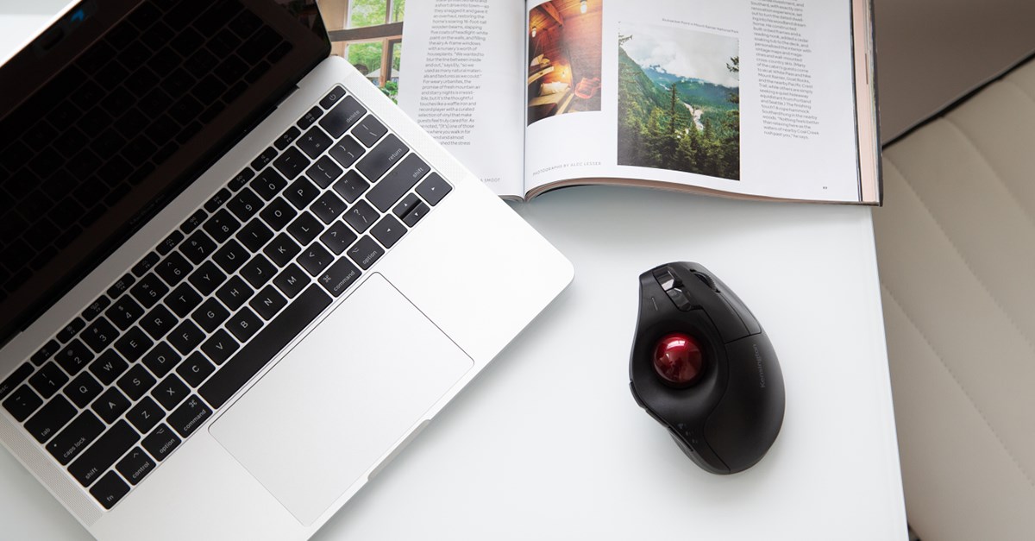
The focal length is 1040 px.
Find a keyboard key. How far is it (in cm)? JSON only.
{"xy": [264, 346], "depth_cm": 59.6}
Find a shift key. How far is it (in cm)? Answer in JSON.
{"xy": [103, 453], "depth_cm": 57.6}
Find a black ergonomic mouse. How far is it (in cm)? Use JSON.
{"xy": [705, 368], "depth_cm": 58.0}
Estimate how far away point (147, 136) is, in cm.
59.7
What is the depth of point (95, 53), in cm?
55.6
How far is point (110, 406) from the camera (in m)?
0.58
